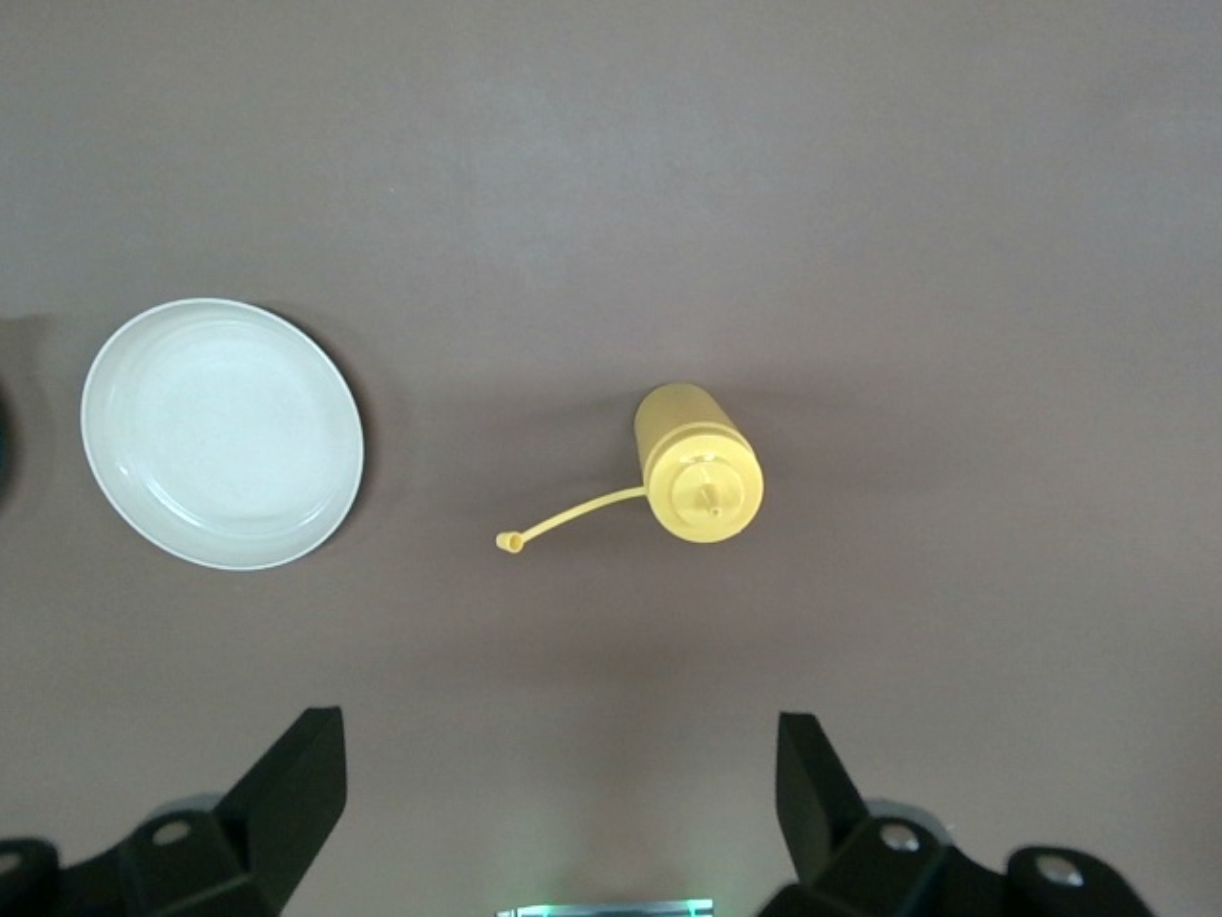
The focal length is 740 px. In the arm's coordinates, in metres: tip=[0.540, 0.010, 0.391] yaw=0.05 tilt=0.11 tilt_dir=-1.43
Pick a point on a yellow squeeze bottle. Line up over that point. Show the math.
Yellow squeeze bottle: pixel (699, 465)
Spot straight below the gripper: (589, 420)
Error right in the image: about 0.058 m
Error up in the image: about 0.006 m (measured parallel to the ground, though from here the point appears below the landing spot)
Image right, in the arm's axes = (cos(yaw), sin(yaw)) = (cos(0.05), sin(0.05)) = (0.999, 0.050)
Image up, in the arm's axes = (-sin(yaw), cos(yaw)) = (-0.050, 0.999)
Move = error right * image right + error up * image up = 0.058 * (0.999, 0.050) + 0.006 * (-0.050, 0.999) = (0.058, 0.009) m
Target = tip + move = (0.540, 0.010) + (0.058, 0.009) = (0.598, 0.019) m
Length of the move = sqrt(0.058^2 + 0.009^2) = 0.059 m
Lined up before the move (within 0.02 m)? 0.059 >= 0.02, so no
